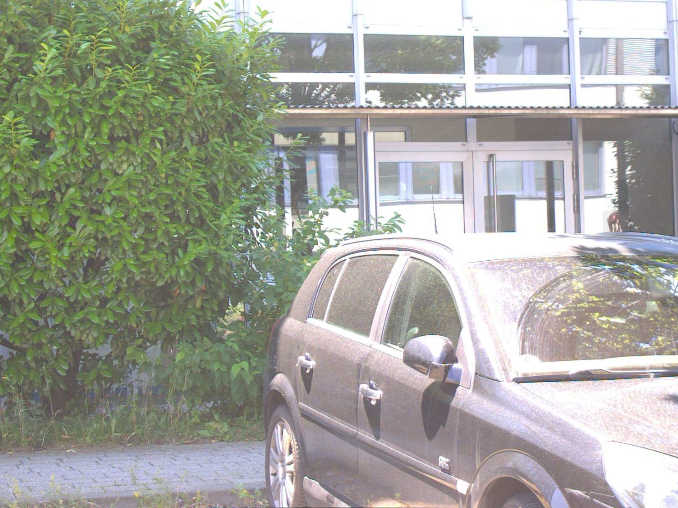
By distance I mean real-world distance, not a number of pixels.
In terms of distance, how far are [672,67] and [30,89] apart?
868 centimetres

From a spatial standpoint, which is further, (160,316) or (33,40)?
(160,316)

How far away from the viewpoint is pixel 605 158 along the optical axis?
17552 millimetres

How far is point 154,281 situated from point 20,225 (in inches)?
40.1

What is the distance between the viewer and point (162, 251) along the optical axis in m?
9.91

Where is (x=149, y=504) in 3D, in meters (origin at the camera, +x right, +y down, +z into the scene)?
(-1.01, 1.33, 7.76)

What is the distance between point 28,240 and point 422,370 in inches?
186

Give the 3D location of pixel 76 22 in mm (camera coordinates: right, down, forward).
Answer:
(-1790, -1566, 9869)

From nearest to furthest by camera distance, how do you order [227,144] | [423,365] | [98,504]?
1. [423,365]
2. [98,504]
3. [227,144]

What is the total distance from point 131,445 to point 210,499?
2.03 metres

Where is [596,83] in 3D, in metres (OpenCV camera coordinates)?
(2.73, -1.79, 15.36)

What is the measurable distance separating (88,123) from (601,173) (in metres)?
9.67

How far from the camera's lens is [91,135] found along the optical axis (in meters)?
9.52

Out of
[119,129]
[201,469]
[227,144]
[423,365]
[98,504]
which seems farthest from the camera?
[227,144]

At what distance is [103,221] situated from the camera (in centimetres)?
968

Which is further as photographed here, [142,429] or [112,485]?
[142,429]

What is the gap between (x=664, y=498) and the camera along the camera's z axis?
3979 mm

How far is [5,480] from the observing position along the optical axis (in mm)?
8415

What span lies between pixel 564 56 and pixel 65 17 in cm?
822

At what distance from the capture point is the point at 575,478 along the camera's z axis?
169 inches

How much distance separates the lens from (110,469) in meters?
8.78

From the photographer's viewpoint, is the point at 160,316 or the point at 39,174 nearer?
the point at 39,174

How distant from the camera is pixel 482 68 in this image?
49.2ft
